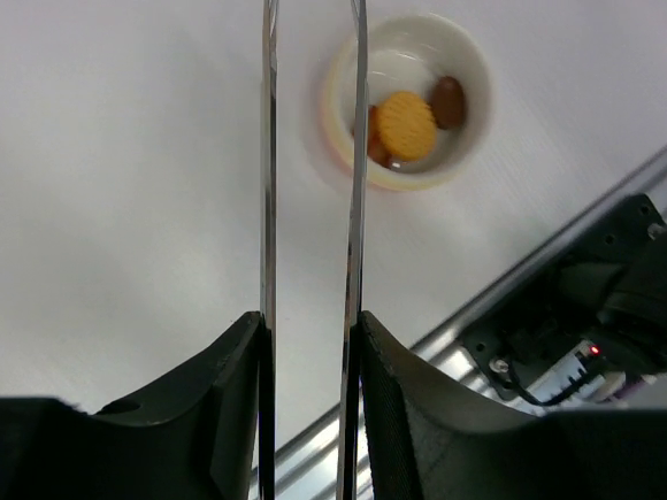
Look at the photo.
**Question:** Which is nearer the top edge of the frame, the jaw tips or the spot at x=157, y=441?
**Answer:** The jaw tips.

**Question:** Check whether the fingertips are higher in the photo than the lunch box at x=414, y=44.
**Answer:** No.

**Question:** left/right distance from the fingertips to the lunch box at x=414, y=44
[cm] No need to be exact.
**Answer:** Right 8 centimeters.

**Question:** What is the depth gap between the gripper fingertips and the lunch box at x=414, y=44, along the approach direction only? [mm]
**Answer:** About 246 millimeters.

